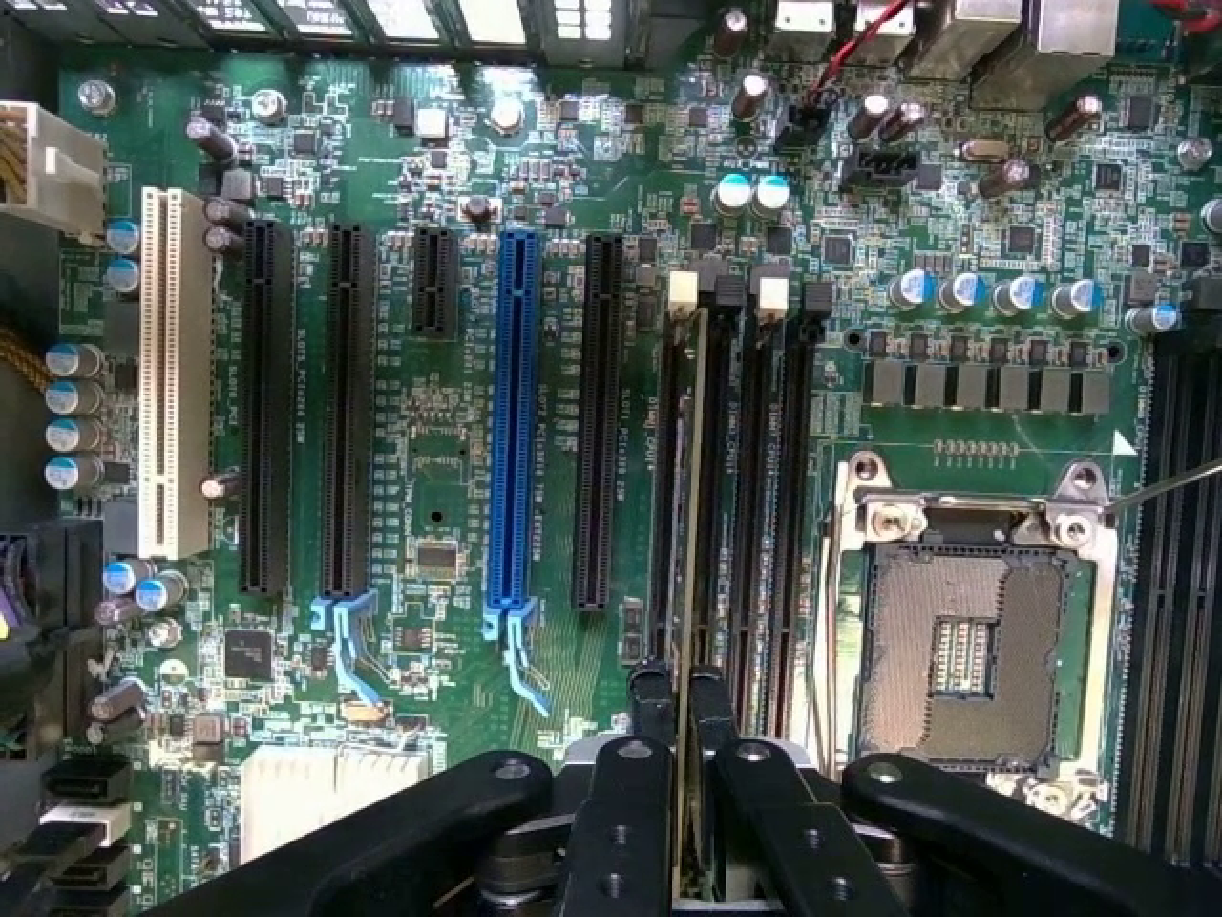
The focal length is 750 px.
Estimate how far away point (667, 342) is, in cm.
18.5
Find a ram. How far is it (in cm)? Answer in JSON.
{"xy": [690, 514], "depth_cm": 18.4}
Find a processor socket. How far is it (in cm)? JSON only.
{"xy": [963, 658], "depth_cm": 19.2}
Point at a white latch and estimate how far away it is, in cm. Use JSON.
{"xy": [682, 291], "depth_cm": 16.9}
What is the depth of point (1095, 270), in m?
0.19
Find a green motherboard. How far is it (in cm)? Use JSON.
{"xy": [442, 507], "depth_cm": 19.1}
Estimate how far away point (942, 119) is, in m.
0.19
